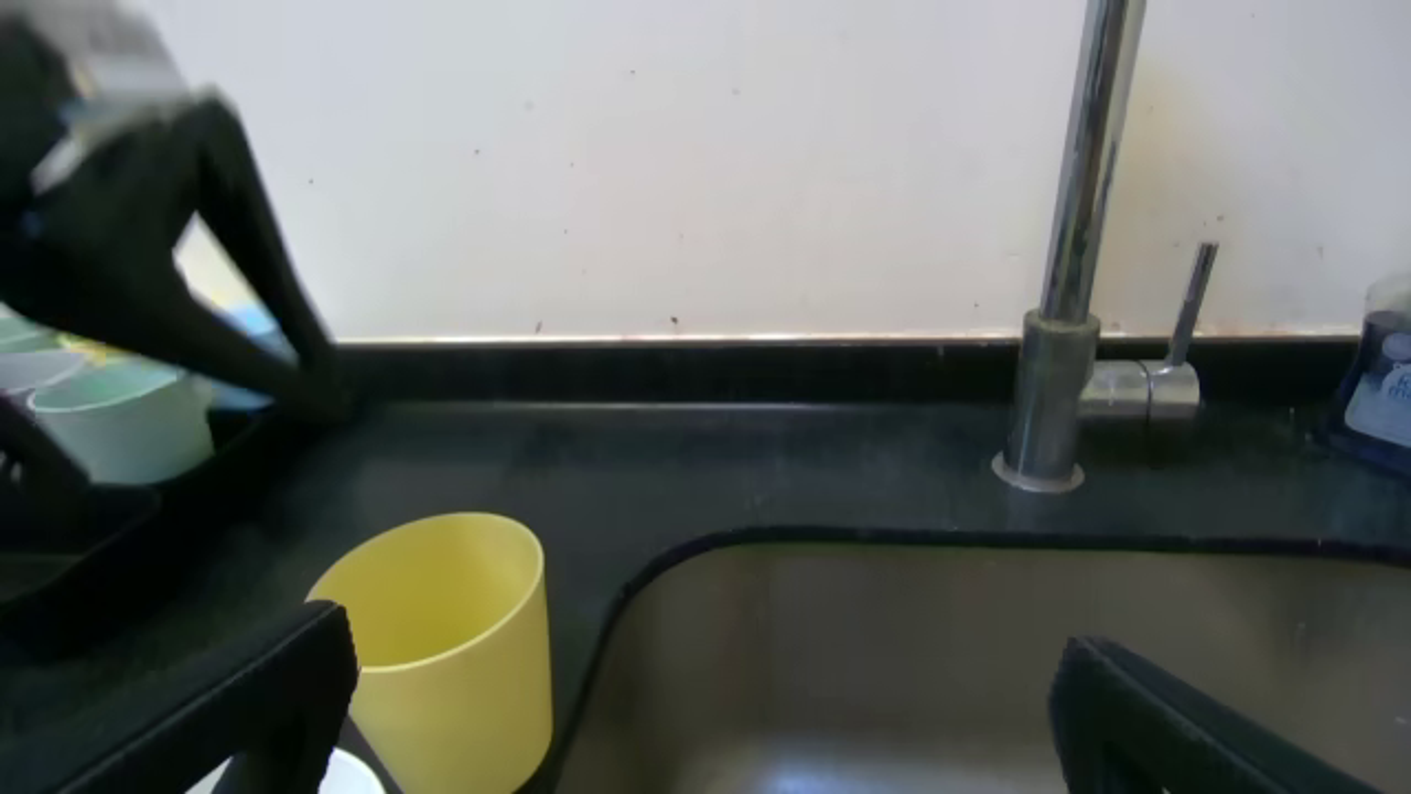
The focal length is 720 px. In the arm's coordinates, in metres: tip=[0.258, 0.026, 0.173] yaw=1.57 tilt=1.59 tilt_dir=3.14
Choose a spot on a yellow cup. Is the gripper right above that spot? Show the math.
Yellow cup: pixel (450, 629)
Going straight down, the gripper lands: below the picture
Error right in the picture ≈ -0.109 m
Error up in the picture ≈ 0.130 m
Picture right, in the arm's axes = (cos(yaw), sin(yaw)) = (cos(1.57), sin(1.57)) = (0.001, 1.000)
Picture up, in the arm's axes = (-sin(yaw), cos(yaw)) = (-1.000, 0.001)
Move = error right · picture right + error up · picture up = -0.109 · (0.001, 1.000) + 0.130 · (-1.000, 0.001) = (-0.130, -0.109) m
New position = tip + move = (0.258, 0.026) + (-0.130, -0.109) = (0.128, -0.083) m
Length of the move = √((-0.130)² + (-0.109)²) = 0.170 m
Lined up (within 0.02 m)? 0.170 ≥ 0.02, so no
